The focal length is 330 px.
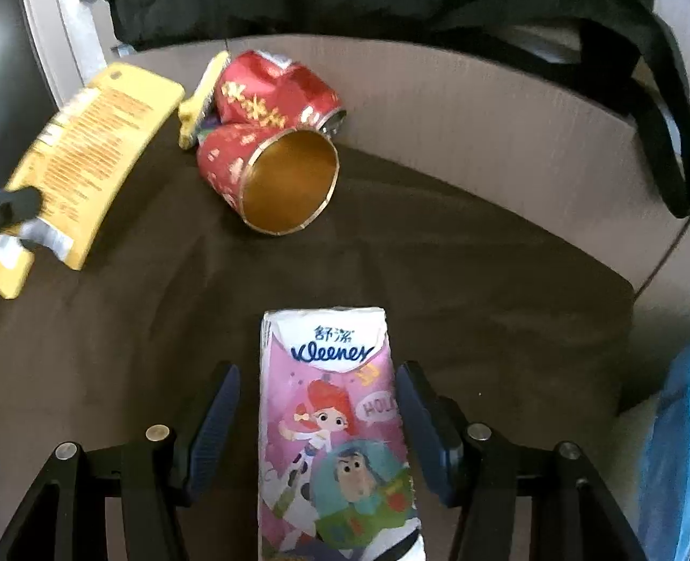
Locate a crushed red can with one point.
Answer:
[276, 93]

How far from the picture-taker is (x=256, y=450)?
12.2 centimetres

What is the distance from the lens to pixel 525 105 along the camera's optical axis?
16.3cm

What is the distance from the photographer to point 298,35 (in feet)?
0.735

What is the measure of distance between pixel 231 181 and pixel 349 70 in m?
0.142

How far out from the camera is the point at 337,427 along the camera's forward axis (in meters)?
0.105

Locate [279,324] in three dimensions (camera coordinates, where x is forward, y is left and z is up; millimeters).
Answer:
(131, 26, -18)

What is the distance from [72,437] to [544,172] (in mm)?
323

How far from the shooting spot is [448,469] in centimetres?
6.9

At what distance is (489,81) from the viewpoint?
0.551 feet

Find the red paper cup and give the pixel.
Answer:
(276,175)

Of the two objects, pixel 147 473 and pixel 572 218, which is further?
pixel 572 218

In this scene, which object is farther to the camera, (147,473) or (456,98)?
(456,98)

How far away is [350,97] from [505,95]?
0.422 feet

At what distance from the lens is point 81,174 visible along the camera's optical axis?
125 millimetres

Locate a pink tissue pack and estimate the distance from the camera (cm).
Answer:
(334, 444), 10.1 cm

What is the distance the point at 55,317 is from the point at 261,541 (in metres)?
0.201

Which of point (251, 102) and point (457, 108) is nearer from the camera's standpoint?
point (457, 108)

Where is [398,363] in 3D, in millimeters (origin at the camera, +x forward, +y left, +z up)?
(148, -25, -38)

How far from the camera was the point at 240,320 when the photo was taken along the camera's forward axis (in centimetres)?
16.4
